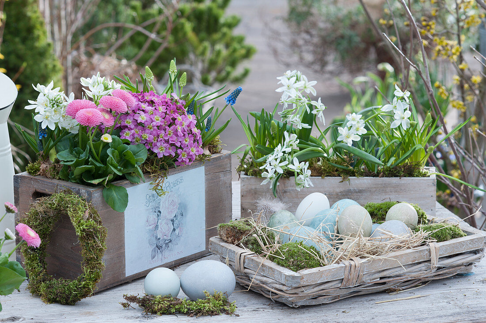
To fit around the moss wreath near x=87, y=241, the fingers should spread 9.0 cm.
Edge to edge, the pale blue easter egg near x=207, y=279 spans 4.0 cm.
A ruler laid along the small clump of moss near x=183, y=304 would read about 12.1 cm.
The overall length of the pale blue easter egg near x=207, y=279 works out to 5.8 cm.
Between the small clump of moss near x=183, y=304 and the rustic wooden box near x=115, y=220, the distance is 12.9 cm.
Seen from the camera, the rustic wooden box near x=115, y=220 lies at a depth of 88.5 cm.
